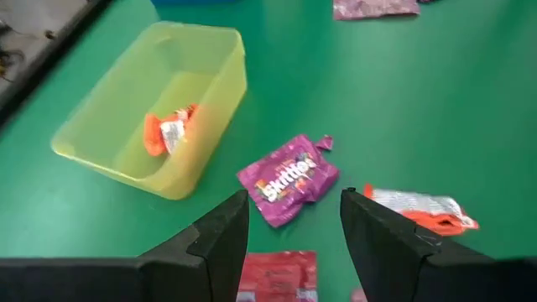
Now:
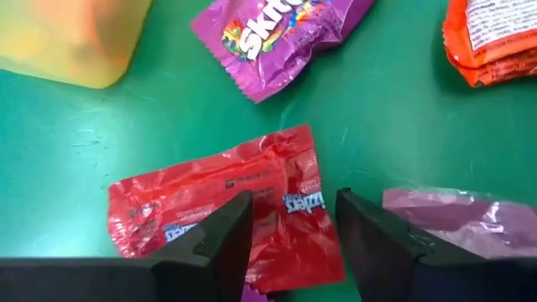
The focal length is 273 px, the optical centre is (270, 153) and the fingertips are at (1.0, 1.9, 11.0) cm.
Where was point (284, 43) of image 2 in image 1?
[288, 197]
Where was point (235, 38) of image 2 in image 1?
[261, 187]
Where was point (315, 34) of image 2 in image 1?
[304, 195]
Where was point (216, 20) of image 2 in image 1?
[252, 176]
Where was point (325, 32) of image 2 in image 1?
[308, 195]
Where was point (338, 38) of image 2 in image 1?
[314, 199]
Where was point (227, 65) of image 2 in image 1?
[256, 202]
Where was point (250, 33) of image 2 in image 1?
[271, 187]
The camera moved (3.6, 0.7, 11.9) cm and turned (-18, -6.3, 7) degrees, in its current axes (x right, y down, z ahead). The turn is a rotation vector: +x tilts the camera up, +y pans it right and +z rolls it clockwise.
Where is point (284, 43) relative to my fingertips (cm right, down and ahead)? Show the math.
Same point in image 1: (288, 197)
Lens distortion: small
With the camera's turn undone = (288, 197) rotated by (18, 6.3, -7) degrees = (319, 106)
Parallax in y = 106 - 43 = 63 px
Pixels from centre = 106 - 153 = -47 px
Depth = (focal length * move down - pixels from centre * move ahead) / parallax = (273 * 0.7 - (-47) * 11.9) / 63 = (191.1 - (-559.3)) / 63 = 750.4 / 63 = 11.9 cm
Right of the camera = (x - centre x) * depth / focal length = (284 - 270) * 11.9 / 273 = 0.6 cm
Down from the camera = (y - centre y) * depth / focal length = (43 - 153) * 11.9 / 273 = -4.8 cm
Offset = (right, down, depth) - fingertips = (0.6, -4.8, 11.9) - (1.0, 1.9, 11.0) = (-0.4, -6.7, 0.9) cm
Would closing now pinch that exact spot? no
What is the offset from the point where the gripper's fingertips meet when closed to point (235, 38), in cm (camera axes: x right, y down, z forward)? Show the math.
Same point in image 1: (261, 187)
Lens distortion: small
With the camera's turn undone = (261, 187) rotated by (18, 6.3, -7) degrees = (290, 100)
Parallax in y = 100 - 38 = 62 px
Pixels from centre = 100 - 153 = -53 px
Depth = (focal length * move down - pixels from centre * move ahead) / parallax = (273 * 0.7 - (-53) * 11.9) / 62 = (191.1 - (-630.7)) / 62 = 821.8 / 62 = 13.3 cm
Right of the camera = (x - centre x) * depth / focal length = (235 - 270) * 13.3 / 273 = -1.7 cm
Down from the camera = (y - centre y) * depth / focal length = (38 - 153) * 13.3 / 273 = -5.6 cm
Offset = (right, down, depth) - fingertips = (-1.7, -5.6, 13.3) - (1.0, 1.9, 11.0) = (-2.7, -7.5, 2.3) cm
Would closing now pinch that exact spot? no
